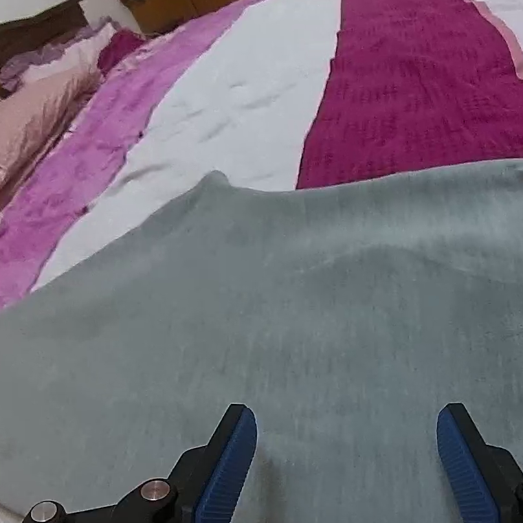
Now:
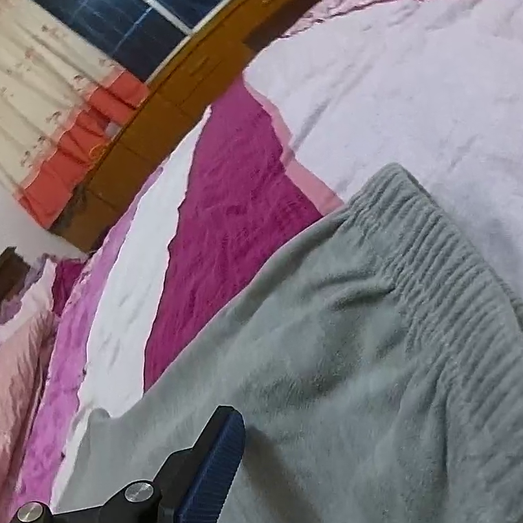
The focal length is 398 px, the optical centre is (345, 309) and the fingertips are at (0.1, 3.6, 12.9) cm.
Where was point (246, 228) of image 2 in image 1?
[476, 99]
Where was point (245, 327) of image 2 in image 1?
out of view
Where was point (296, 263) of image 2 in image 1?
out of view
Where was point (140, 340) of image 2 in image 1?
[287, 130]
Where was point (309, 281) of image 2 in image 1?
out of view
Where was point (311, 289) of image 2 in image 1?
out of view
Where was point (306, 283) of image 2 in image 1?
out of view
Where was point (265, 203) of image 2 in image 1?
[498, 90]
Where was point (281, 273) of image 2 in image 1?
out of view
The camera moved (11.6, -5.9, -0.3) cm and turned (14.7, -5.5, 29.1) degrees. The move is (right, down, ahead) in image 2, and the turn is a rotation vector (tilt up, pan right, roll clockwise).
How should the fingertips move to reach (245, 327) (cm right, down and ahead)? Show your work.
Match in image 1: out of view, so can't triangulate
Depth by eye ≈ 15.9 cm
Right of the camera = (x - centre x) * depth / focal length = (245 - 345) * 15.9 / 398 = -4.0 cm
Down from the camera = (y - centre y) * depth / focal length = (327 - 309) * 15.9 / 398 = 0.7 cm
Offset = (right, down, depth) - fingertips = (-4.0, 0.7, 15.9) - (0.1, 3.6, 12.9) = (-4.1, -2.9, 3.0) cm
Would closing now pinch that exact spot? no
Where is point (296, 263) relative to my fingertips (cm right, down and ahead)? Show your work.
Match in image 1: out of view, so can't triangulate
Depth by eye ≈ 14.5 cm
Right of the camera = (x - centre x) * depth / focal length = (296 - 345) * 14.5 / 398 = -1.8 cm
Down from the camera = (y - centre y) * depth / focal length = (263 - 309) * 14.5 / 398 = -1.7 cm
Offset = (right, down, depth) - fingertips = (-1.8, -1.7, 14.5) - (0.1, 3.6, 12.9) = (-1.9, -5.3, 1.6) cm
Would closing now pinch that exact spot? no
